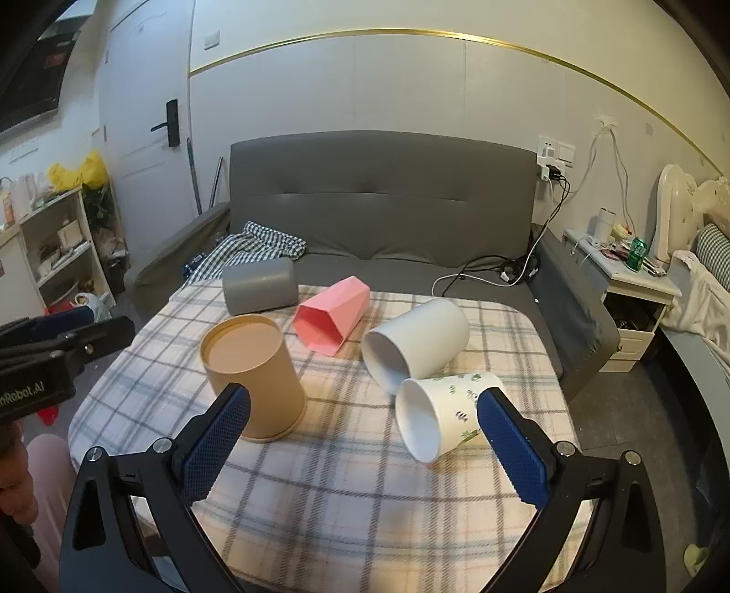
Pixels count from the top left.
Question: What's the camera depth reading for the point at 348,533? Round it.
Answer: About 16 centimetres

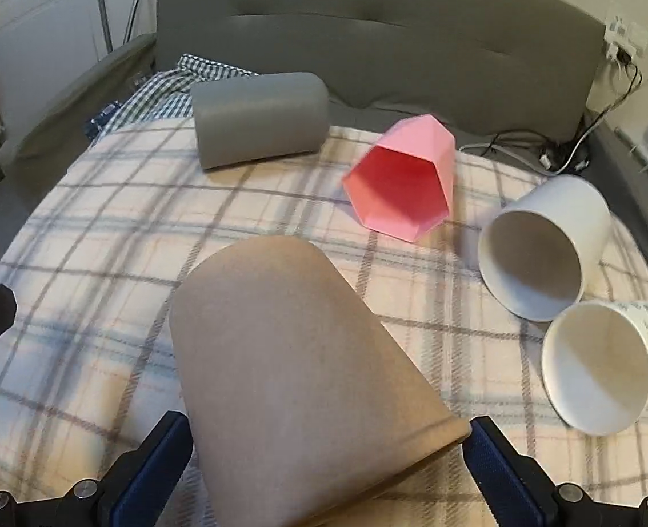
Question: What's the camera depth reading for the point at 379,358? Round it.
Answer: About 9 centimetres

